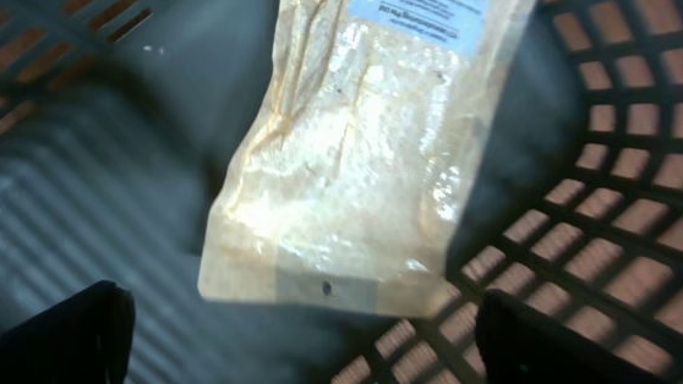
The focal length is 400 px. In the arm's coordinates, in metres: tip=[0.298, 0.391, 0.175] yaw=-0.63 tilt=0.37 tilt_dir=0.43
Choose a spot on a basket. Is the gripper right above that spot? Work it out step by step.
Basket: at (72, 36)
Going straight down, the gripper lands at: (255, 196)
Gap right in the picture ≈ -0.077 m
Gap up in the picture ≈ 0.077 m
Picture right, in the arm's axes = (cos(yaw), sin(yaw)) = (cos(-0.63), sin(-0.63)) = (0.808, -0.589)
Picture up, in the arm's axes = (-sin(yaw), cos(yaw)) = (0.589, 0.808)
Move = gap right × picture right + gap up × picture up = -0.077 × (0.808, -0.589) + 0.077 × (0.589, 0.808) = (-0.017, 0.108) m
Goal = tip + move = (0.298, 0.391) + (-0.017, 0.108) = (0.281, 0.499) m
Distance to move = √((-0.017)² + 0.108²) = 0.109 m
Lined up (within 0.02 m)? 0.109 ≥ 0.02, so no
